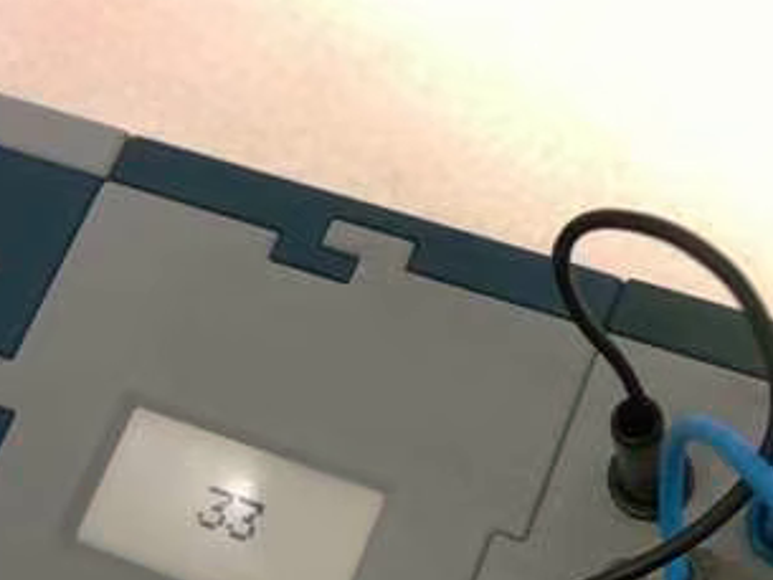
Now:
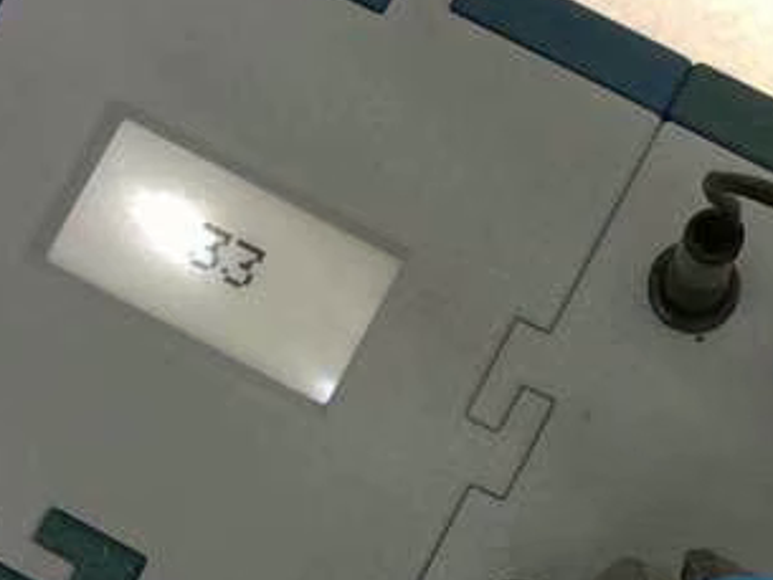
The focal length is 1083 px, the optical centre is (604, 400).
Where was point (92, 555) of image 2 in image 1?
out of view
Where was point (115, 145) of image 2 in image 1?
[129, 430]
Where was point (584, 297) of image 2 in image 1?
[551, 503]
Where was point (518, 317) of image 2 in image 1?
[494, 530]
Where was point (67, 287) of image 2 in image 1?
[95, 561]
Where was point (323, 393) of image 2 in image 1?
out of view
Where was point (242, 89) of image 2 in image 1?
[234, 366]
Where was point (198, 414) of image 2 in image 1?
out of view
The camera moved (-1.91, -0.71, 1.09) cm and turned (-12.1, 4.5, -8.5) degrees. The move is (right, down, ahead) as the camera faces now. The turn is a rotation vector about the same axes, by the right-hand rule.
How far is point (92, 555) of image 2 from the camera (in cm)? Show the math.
In image 1: out of view, so can't triangulate
Depth by eye: about 16.1 cm
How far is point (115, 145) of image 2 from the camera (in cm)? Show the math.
In image 1: (129, 430)
Lens distortion: small
With the camera's turn undone = (129, 430) rotated by (12.1, -4.5, 8.5) degrees = (29, 114)
Parallax in x = 29 - 115 = -86 px
Pixels from centre = 29 - 604 = -575 px
Depth = (focal length * move right - pixels from centre * move ahead) / parallax = (1083 * (-1.91) - (-575) * 1.09) / (-86) = (-2068.53 - (-626.75)) / (-86) = -1441.78 / (-86) = 16.8 cm
